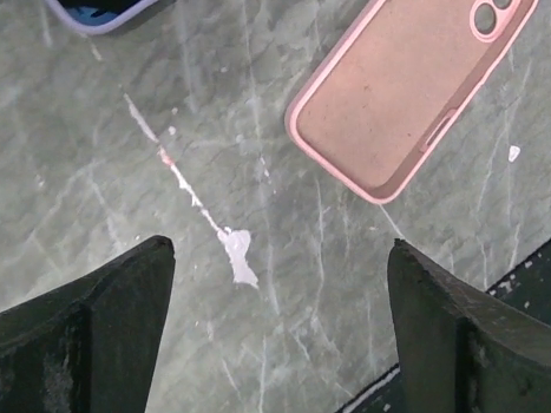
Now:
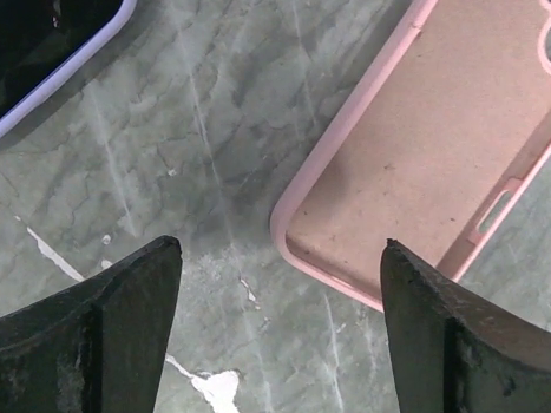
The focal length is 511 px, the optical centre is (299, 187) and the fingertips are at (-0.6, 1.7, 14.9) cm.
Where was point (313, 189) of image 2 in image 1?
[313, 96]
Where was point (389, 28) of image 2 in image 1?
out of view
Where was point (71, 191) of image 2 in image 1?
[156, 72]
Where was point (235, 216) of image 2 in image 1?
[261, 108]
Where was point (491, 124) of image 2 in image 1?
[437, 67]
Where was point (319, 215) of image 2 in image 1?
[317, 116]
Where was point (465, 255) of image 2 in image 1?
[416, 160]
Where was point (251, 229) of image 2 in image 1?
[271, 120]
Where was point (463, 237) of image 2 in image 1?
[416, 149]
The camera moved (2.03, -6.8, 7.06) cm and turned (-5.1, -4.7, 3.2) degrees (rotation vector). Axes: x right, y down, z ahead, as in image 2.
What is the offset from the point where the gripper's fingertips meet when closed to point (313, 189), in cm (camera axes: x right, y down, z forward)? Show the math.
Same point in image 1: (313, 96)
Lens distortion: small
With the camera's turn undone = (313, 96) rotated by (5.1, 4.7, -3.2) degrees = (349, 46)
Parallax in y = 46 − 189 = -143 px
Pixels from centre = 46 − 187 = -141 px
Depth = (focal length × move down − pixels from centre × move ahead) / parallax = (511 × (-6.8) − (-141) × 7.06) / (-143) = (-3474.8 − (-995.46)) / (-143) = -2479.34 / (-143) = 17.3 cm
Right of the camera = (x − centre x) × depth / focal length = (313 − 299) × 17.3 / 511 = 0.5 cm
Down from the camera = (y − centre y) × depth / focal length = (189 − 187) × 17.3 / 511 = 0.1 cm
From the fingertips = (right, down, depth) − fingertips = (0.5, 0.1, 17.3) − (-0.6, 1.7, 14.9) = (1.1, -1.6, 2.4) cm
Between the fingers? no
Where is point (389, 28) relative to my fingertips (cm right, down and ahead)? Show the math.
Same point in image 1: out of view, so can't triangulate
Depth by eye ≈ 16.6 cm
Right of the camera = (x − centre x) × depth / focal length = (389 − 299) × 16.6 / 511 = 2.9 cm
Down from the camera = (y − centre y) × depth / focal length = (28 − 187) × 16.6 / 511 = -5.2 cm
From the fingertips = (right, down, depth) − fingertips = (2.9, -5.2, 16.6) − (-0.6, 1.7, 14.9) = (3.5, -6.9, 1.7) cm
Between the fingers? no
